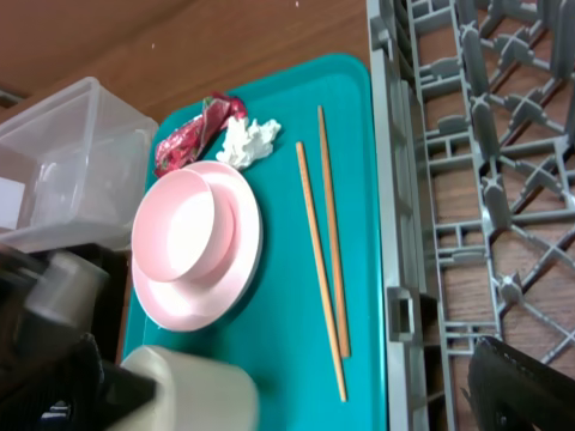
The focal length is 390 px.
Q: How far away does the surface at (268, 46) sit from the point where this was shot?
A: 47.1 cm from the camera.
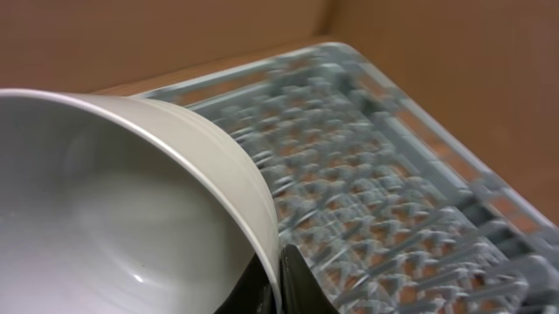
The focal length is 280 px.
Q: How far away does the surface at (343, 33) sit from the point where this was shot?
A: 65.8 cm from the camera.
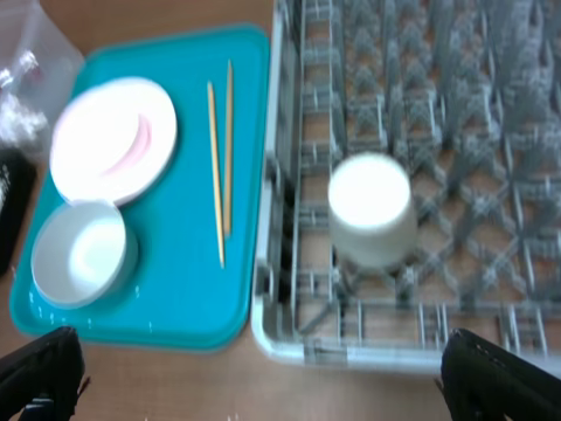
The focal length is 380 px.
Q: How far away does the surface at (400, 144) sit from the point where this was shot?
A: 39.7 cm from the camera.
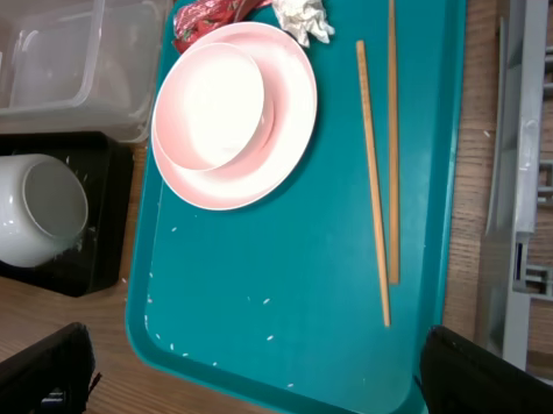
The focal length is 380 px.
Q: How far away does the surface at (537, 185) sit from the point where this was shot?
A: 19.0 cm from the camera.
